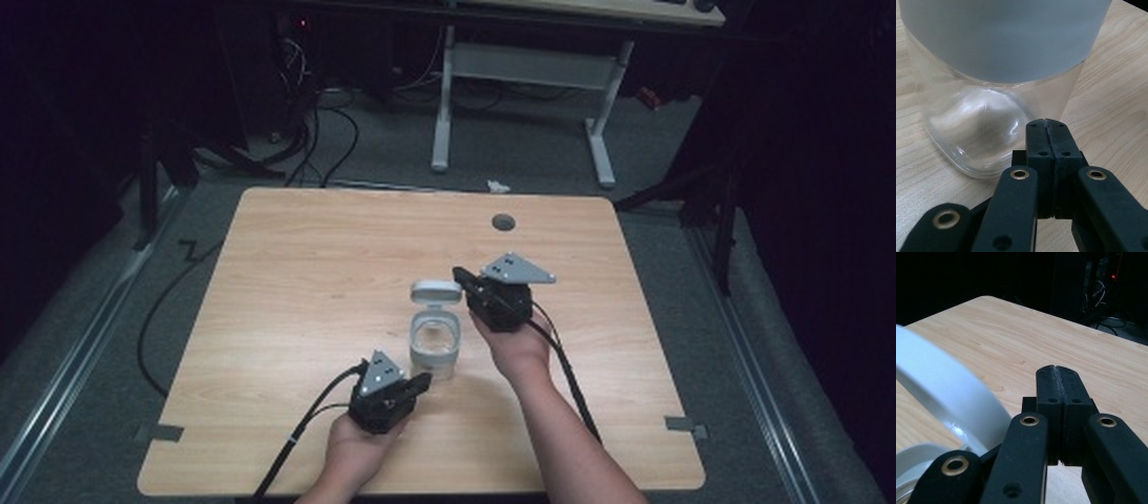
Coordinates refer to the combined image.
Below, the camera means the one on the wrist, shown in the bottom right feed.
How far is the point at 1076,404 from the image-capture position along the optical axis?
0.076 m

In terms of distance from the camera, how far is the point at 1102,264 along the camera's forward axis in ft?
5.569

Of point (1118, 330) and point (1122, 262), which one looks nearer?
point (1122, 262)

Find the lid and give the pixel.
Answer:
(940, 390)

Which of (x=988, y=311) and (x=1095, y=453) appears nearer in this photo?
(x=1095, y=453)

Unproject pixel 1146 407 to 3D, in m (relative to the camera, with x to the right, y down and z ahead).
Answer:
(0.161, 0.039, 0.285)

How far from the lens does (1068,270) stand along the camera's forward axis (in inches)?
52.95

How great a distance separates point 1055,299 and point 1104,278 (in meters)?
0.602

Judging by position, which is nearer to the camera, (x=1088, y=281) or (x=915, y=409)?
(x=915, y=409)

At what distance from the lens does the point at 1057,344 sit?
40.8 centimetres

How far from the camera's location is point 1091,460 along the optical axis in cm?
7.1

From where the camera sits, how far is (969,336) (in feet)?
1.435

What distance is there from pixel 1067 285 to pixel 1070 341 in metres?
1.131

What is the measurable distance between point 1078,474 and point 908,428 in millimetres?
200

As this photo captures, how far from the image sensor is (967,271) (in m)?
1.074

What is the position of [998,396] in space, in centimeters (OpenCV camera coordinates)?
(-3.2, 2.5, 31.3)

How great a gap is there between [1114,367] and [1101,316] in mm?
1664

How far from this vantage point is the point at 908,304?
885 mm
